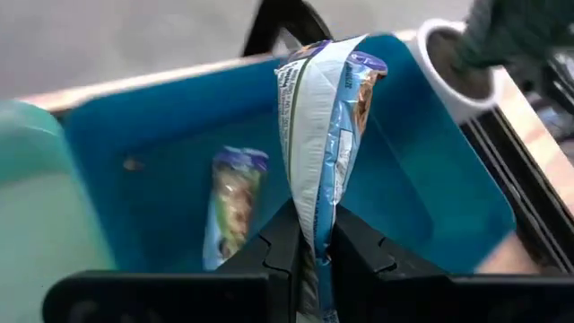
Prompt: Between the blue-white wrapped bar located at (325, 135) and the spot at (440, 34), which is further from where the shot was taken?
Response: the spot at (440, 34)

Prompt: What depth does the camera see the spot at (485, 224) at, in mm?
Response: ~238 millimeters

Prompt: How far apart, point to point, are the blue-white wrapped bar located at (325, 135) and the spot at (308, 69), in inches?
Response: ~0.9 inches

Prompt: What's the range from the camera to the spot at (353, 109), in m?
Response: ~0.095 meters

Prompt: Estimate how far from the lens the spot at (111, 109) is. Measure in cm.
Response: ~15.3 centimeters

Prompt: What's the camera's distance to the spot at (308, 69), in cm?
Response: ~9.7 centimeters

